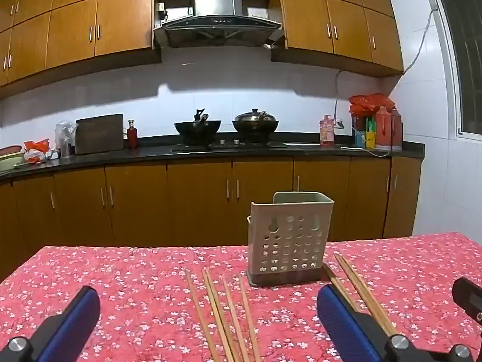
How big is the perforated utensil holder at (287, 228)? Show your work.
Real span: about 15.8 cm
Edge pixels: (289, 283), (291, 191)
Span in pixels = sqrt((291 - 289)^2 + (283 - 191)^2) = 92 px
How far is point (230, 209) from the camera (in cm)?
158.9
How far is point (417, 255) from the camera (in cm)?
46.8
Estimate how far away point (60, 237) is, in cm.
158.8
